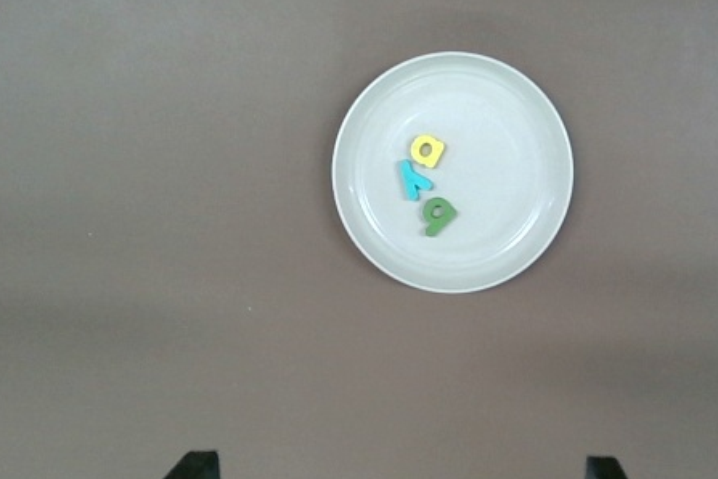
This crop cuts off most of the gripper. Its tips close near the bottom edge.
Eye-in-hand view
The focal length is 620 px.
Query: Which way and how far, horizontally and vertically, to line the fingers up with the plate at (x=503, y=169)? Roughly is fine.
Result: 6 centimetres to the right, then 8 centimetres up
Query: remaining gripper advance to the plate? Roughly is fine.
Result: 38 centimetres
